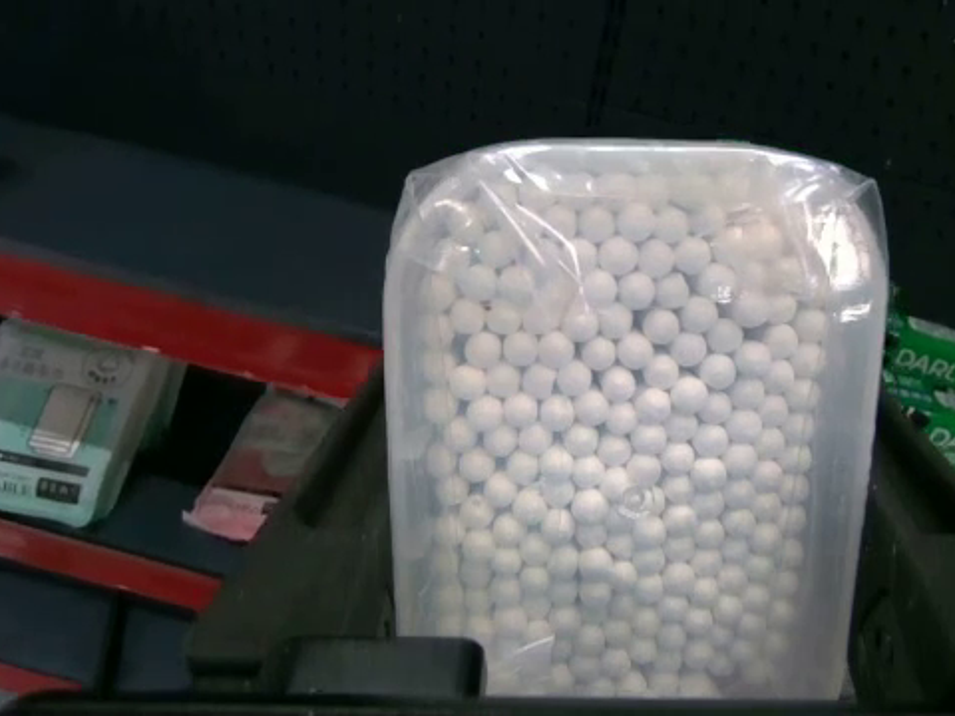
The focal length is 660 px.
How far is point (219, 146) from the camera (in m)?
0.625
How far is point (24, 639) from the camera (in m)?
0.920
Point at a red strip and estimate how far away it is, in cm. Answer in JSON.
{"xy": [255, 349], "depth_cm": 39.6}
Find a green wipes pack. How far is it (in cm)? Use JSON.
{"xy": [62, 398], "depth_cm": 70.5}
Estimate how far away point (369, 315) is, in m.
0.406
